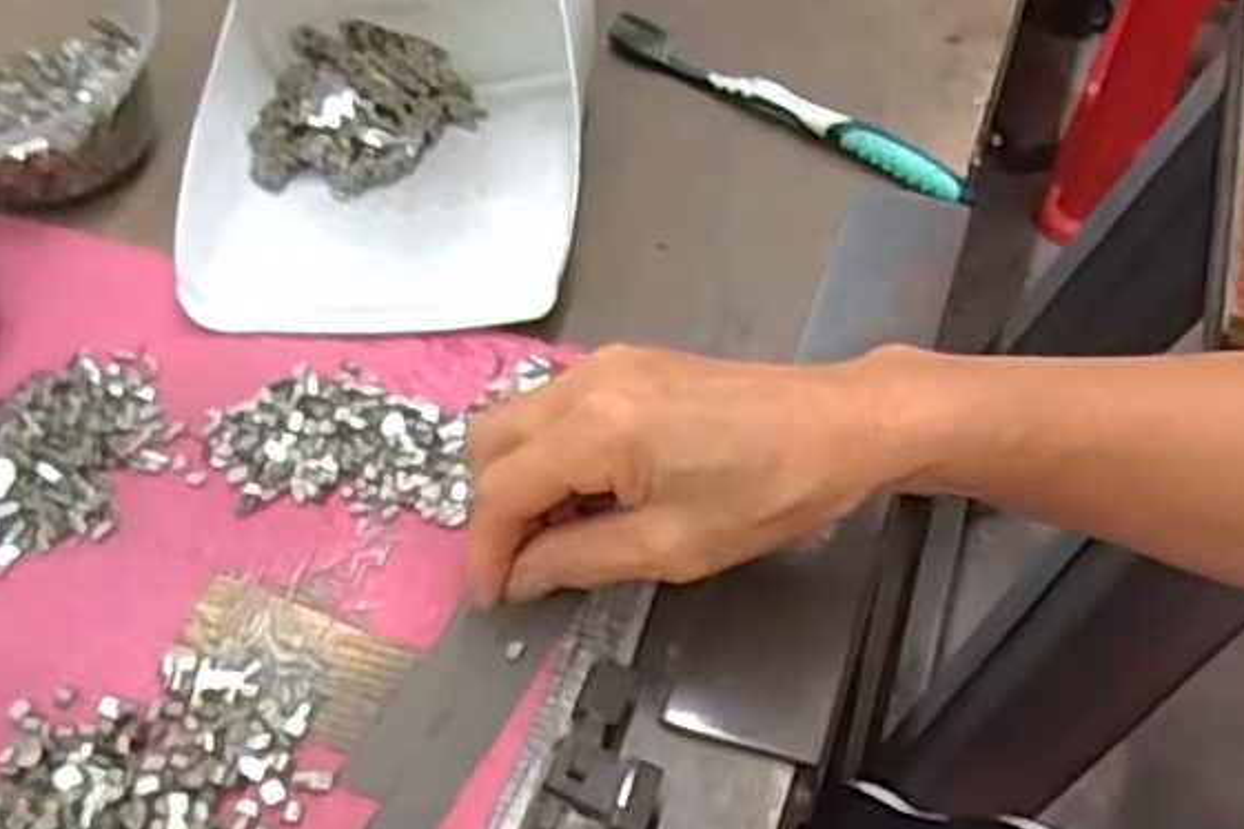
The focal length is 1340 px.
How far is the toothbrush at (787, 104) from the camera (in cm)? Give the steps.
Edges: (610, 27), (971, 196)
True size across the line of sight: about 17.3 cm
Apparent size = sqrt((971 - 610)^2 + (196 - 27)^2) = 399 px
Depth = focal length * true size / apparent size = 1340 * 17.3 / 399 = 58.1 cm
